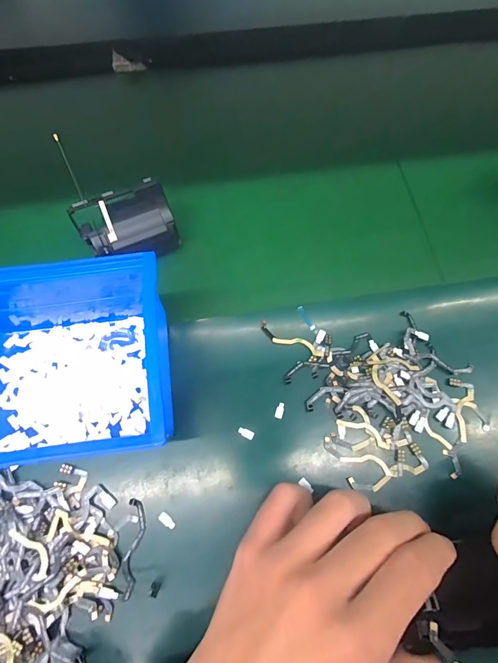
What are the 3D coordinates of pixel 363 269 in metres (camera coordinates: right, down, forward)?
(0.096, -0.052, 0.300)

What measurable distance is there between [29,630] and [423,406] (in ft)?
0.889

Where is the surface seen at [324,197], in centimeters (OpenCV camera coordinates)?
(6.9, -12.2, 32.7)

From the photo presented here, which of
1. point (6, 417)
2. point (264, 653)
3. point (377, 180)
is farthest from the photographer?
point (377, 180)

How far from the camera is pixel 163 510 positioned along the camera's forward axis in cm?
22.6

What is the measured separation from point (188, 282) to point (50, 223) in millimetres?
132

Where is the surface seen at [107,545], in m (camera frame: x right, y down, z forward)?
(-0.086, 0.131, 0.218)

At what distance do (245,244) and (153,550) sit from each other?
23.5 cm

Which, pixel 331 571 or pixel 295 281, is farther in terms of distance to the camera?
pixel 295 281

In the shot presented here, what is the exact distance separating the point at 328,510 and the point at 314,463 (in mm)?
50

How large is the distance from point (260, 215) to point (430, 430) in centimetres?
22.0

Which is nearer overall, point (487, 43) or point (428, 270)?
point (428, 270)

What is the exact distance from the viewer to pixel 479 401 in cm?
25.3

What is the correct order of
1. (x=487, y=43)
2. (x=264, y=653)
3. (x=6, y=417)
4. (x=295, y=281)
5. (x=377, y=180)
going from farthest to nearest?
(x=487, y=43)
(x=377, y=180)
(x=295, y=281)
(x=6, y=417)
(x=264, y=653)

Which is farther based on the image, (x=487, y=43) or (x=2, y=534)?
(x=487, y=43)

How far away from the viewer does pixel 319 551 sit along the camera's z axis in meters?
0.174

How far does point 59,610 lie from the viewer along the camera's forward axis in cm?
20.4

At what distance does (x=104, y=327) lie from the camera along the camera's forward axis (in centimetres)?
25.8

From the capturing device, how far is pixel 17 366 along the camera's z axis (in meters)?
0.248

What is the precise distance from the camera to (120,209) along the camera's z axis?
0.263 metres

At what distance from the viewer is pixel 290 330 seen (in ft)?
0.868

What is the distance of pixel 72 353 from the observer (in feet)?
0.824

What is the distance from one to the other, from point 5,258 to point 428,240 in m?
0.363
